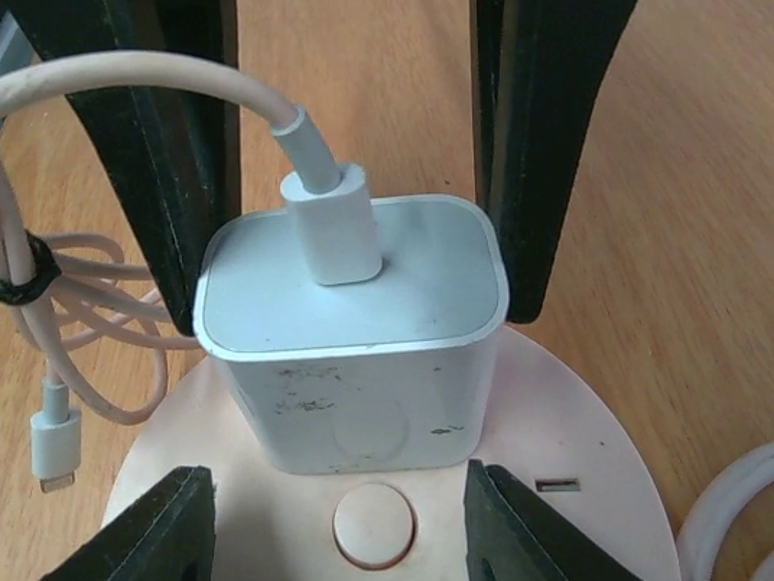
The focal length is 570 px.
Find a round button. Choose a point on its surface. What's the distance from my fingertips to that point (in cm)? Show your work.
Where the fingertips would meet: pixel (337, 499), depth ≈ 9.5 cm
Round button: pixel (374, 522), depth ≈ 9.9 cm
Forward = object depth - fingertip depth = 9.9 - 9.5 = 0.4 cm
Right of the fingertips ≈ 0.7 cm
Down from the fingertips ≈ 0.6 cm
Total distance = √(forward² + right² + down²) = √(0.4² + 0.7² + 0.6²) = 1.0 cm
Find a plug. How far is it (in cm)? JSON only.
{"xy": [57, 424], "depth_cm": 10.4}
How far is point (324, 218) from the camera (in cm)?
6.9
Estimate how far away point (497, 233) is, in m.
0.077
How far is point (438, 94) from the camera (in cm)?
22.0
